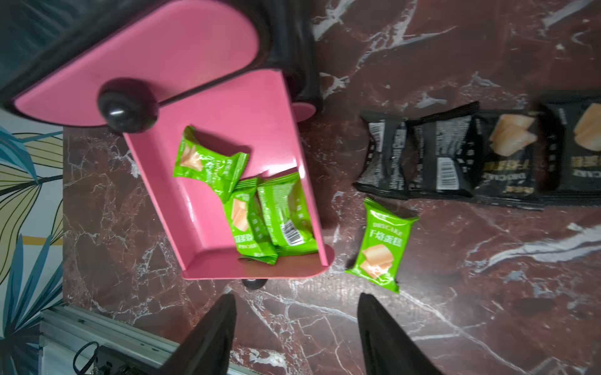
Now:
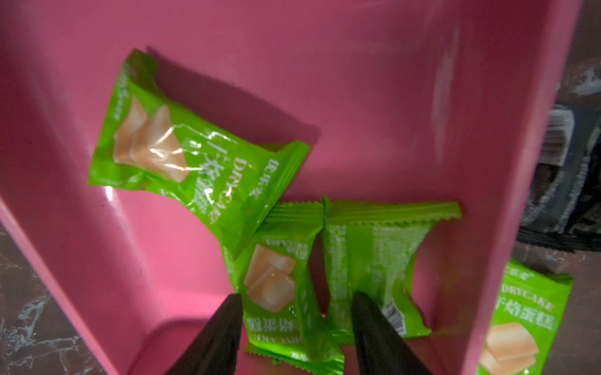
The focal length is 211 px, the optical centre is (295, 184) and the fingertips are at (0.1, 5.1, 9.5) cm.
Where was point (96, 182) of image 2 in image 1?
[175, 175]
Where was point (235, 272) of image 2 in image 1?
[227, 213]
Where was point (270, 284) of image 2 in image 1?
[241, 217]
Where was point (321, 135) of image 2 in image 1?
[254, 150]
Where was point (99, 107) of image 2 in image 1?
[176, 148]
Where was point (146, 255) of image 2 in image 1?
[195, 212]
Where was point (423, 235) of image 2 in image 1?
[292, 186]
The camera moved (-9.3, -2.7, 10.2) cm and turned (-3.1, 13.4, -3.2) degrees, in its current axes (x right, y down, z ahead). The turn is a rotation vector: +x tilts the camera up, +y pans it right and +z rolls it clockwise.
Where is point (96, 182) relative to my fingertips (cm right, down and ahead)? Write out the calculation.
In image 1: (175, 175)
Lens distortion: small
Without the rotation = (175, 175) rotated by (3.1, -13.4, 3.2) degrees = (98, 151)
Parallax in y = 151 - 182 = -31 px
Pixels from centre = 151 - 184 = -33 px
Depth = (focal length * move down - pixels from centre * move ahead) / parallax = (211 * (-2.7) - (-33) * 10.2) / (-31) = (-569.7 - (-336.6)) / (-31) = -233.1 / (-31) = 7.5 cm
Right of the camera = (x - centre x) * depth / focal length = (96 - 295) * 7.5 / 211 = -7.1 cm
Down from the camera = (y - centre y) * depth / focal length = (182 - 184) * 7.5 / 211 = -0.1 cm
Offset = (right, down, depth) - fingertips = (-7.1, -0.1, 7.5) - (0.1, 5.1, 9.5) = (-7.2, -5.2, -2.0) cm
Would closing now pinch that exact spot? no
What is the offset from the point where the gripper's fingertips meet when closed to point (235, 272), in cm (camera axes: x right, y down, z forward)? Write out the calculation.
In image 1: (227, 213)
Lens distortion: small
Without the rotation = (227, 213) rotated by (3.1, -13.4, 3.2) degrees = (166, 198)
Parallax in y = 198 - 272 = -74 px
Pixels from centre = 198 - 184 = 14 px
Depth = (focal length * move down - pixels from centre * move ahead) / parallax = (211 * (-2.7) - 14 * 10.2) / (-74) = (-569.7 - 142.8) / (-74) = -712.5 / (-74) = 9.6 cm
Right of the camera ≈ -2.7 cm
Down from the camera ≈ 3.8 cm
Offset = (right, down, depth) - fingertips = (-2.7, 3.8, 9.6) - (0.1, 5.1, 9.5) = (-2.8, -1.3, 0.1) cm
Would closing now pinch that exact spot? maybe
